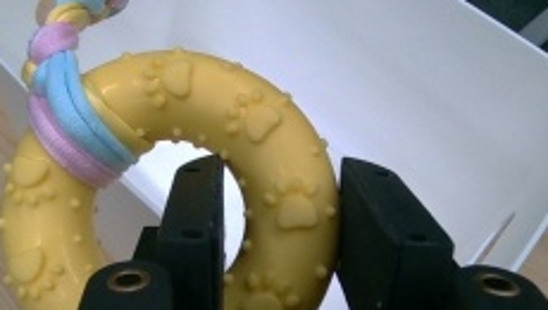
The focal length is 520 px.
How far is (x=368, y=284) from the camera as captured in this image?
0.275 ft

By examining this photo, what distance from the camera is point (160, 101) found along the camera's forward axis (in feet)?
0.32

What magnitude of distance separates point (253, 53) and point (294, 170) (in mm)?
292

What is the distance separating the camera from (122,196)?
190 mm

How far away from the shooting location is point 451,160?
0.31m

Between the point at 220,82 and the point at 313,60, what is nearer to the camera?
the point at 220,82

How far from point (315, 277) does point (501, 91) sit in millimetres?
209

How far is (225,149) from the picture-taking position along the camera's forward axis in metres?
0.10

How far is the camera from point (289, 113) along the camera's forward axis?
0.10 metres

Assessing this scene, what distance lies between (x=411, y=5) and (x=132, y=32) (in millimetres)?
177

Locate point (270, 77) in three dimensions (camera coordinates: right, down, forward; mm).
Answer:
(-3, -55, 378)

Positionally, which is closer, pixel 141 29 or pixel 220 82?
pixel 220 82

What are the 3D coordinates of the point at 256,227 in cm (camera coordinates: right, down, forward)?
(-0.3, 1.3, 9.5)

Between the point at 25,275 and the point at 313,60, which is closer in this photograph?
the point at 25,275

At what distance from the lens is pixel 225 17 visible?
0.37 meters

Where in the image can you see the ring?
(294,201)

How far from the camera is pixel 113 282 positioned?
0.224ft

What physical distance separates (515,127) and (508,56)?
3.7cm
